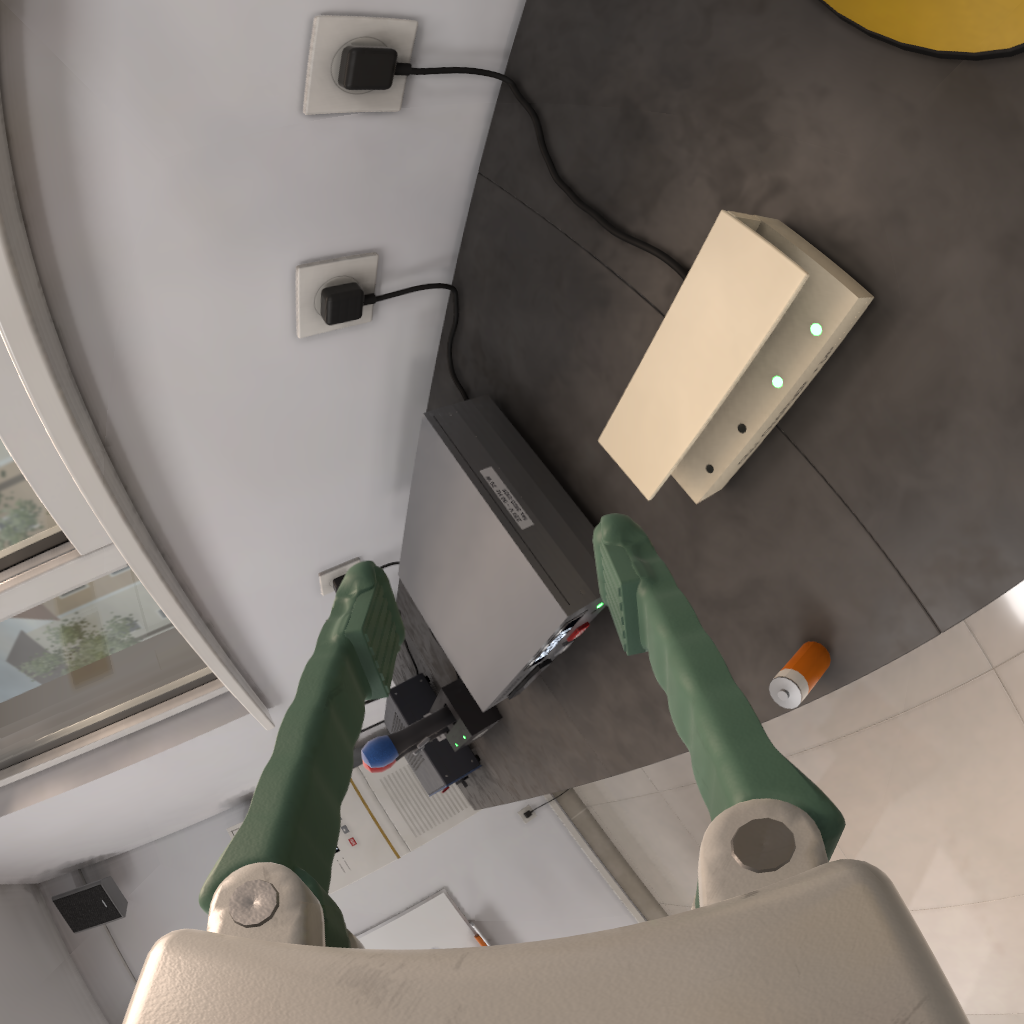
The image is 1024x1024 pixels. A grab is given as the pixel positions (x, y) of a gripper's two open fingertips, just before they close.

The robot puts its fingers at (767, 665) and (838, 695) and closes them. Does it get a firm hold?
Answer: Yes

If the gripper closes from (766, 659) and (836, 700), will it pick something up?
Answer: Yes

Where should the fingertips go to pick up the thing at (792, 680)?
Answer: [[779, 649], [828, 691]]

